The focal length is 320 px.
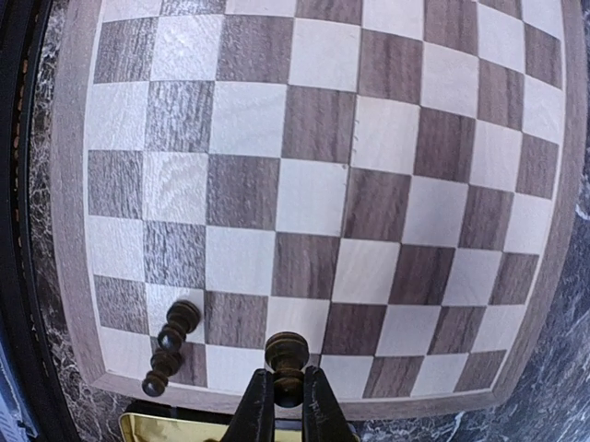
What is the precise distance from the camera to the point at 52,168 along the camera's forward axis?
0.124m

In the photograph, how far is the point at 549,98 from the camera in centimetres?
11.7

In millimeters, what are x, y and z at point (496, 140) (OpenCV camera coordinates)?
(99, -38, 123)

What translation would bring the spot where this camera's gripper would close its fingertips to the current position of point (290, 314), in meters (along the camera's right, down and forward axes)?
(0.002, -0.009, 0.048)

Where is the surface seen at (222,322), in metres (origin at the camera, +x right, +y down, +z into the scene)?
(-0.030, 0.048, 0.143)

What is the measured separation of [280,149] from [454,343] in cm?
13.6

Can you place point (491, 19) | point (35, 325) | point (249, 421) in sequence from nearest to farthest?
1. point (249, 421)
2. point (491, 19)
3. point (35, 325)

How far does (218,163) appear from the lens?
12.6cm

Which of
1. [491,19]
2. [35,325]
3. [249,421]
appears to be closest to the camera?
[249,421]

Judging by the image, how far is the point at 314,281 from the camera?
13.8cm

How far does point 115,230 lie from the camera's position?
0.432 ft

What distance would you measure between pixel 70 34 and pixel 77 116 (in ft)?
0.143

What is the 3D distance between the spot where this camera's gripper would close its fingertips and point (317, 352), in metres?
0.057

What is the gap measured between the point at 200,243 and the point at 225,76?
0.071 metres

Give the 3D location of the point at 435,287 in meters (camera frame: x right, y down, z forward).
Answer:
(0.072, 0.032, 0.139)

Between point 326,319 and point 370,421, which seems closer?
point 326,319

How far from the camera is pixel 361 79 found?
0.390ft

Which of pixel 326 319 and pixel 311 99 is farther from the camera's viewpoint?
pixel 326 319

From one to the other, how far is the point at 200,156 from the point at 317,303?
0.272 feet

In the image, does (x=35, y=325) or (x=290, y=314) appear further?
(x=35, y=325)

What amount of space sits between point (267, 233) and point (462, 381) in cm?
14.7

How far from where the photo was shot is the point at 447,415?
202 mm

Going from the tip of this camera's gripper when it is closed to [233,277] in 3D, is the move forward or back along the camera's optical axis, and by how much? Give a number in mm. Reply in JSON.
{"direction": "forward", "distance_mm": 44}

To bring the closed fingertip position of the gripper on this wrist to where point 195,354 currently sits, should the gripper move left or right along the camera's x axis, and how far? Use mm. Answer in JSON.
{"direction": "left", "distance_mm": 47}

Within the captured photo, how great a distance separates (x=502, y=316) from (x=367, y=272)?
0.091 meters

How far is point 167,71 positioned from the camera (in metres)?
0.117

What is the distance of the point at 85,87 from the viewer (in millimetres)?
116
